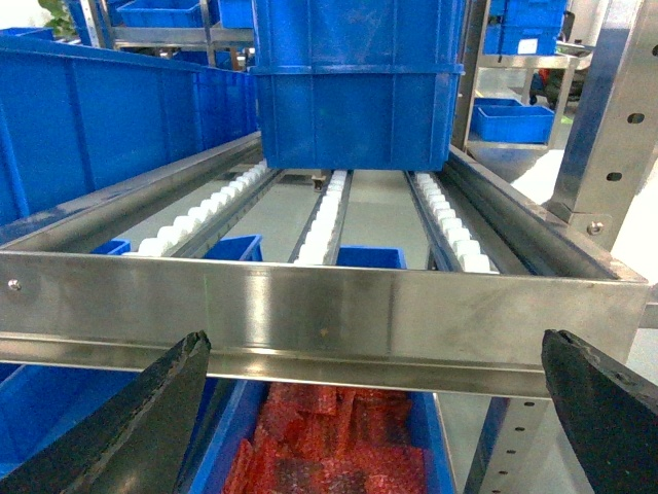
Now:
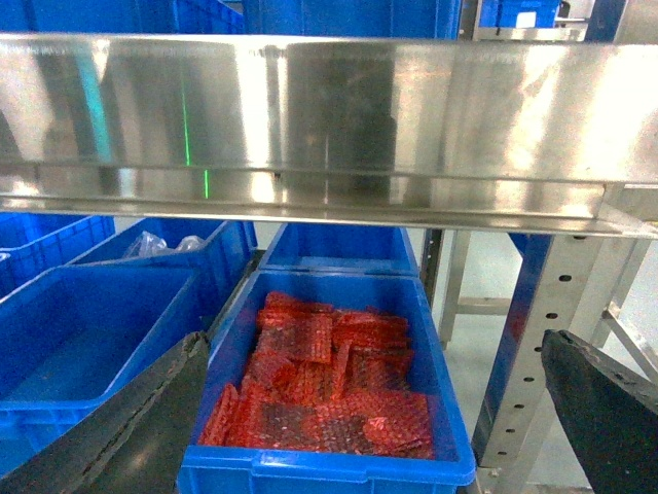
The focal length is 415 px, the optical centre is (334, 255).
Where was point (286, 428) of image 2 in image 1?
[296, 485]
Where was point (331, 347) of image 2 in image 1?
[336, 398]
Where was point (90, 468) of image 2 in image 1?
on the gripper
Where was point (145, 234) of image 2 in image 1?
hidden
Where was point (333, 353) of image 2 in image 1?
[338, 404]
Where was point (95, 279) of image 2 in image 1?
hidden
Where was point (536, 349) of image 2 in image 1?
[515, 426]
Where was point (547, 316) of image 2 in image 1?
[524, 402]
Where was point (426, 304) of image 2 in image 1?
hidden
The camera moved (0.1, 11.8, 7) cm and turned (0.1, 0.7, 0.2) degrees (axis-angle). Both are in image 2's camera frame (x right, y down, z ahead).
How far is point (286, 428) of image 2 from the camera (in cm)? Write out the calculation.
In image 1: (296, 485)
Lens distortion: small
Corrected for the turn = (296, 485) rotated by (-0.1, -0.7, -0.2) degrees = (292, 486)
Shift in y = 486 - 428 = 58 px
Pixels from centre = 486 - 255 = 231 px
Depth = (focal length * move down - pixels from centre * move ahead) / shift = (415 * 11.8 - 231 * 7) / 58 = (4897 - 1617) / 58 = 3280 / 58 = 56.6 cm
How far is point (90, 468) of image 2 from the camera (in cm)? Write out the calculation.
In image 1: it moves with the camera, so can't triangulate
Depth by eye ≈ 6.1 cm
